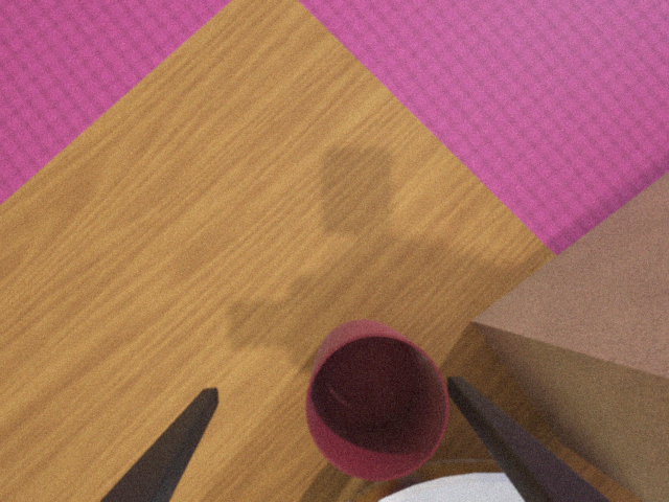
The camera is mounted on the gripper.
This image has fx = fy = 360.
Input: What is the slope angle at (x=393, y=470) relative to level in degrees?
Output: ~89°
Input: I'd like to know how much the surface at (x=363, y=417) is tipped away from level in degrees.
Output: ~0°
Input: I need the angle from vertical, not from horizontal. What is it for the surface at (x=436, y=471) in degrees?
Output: ~6°
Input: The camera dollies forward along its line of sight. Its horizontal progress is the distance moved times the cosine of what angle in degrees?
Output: ~85°
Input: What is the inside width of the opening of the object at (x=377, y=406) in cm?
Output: ~5.2 cm
